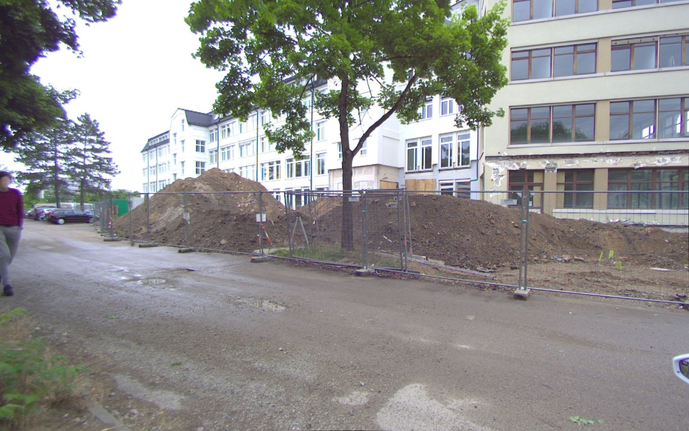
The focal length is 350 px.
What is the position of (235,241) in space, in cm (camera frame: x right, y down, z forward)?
(-408, 81, 1293)

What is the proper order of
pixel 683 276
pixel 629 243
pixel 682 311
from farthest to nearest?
pixel 629 243 > pixel 683 276 > pixel 682 311

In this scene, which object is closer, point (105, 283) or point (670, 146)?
point (105, 283)

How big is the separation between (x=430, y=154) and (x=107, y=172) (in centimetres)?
5305

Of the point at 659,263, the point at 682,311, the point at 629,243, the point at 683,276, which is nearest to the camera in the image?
the point at 682,311

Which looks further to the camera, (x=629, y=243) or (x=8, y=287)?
(x=629, y=243)

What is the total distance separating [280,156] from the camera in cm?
5048

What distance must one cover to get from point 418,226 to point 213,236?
305 inches

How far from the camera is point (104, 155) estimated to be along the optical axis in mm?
56496

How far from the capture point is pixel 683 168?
74.6ft

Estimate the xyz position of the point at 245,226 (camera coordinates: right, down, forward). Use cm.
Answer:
(-389, 30, 1358)

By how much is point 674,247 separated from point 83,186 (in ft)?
215

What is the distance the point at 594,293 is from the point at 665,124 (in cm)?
2763

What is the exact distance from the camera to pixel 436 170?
33461 millimetres

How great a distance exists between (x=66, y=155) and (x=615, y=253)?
65338 millimetres

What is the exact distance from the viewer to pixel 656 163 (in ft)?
72.5

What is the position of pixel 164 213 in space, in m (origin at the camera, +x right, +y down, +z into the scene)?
(-9.48, -0.22, 18.38)

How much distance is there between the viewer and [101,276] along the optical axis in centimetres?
726

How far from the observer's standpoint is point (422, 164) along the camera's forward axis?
1360 inches

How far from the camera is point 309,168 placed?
45844 millimetres

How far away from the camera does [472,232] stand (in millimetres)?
12282

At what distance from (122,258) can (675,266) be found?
16.5 meters

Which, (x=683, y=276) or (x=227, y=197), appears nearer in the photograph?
(x=683, y=276)
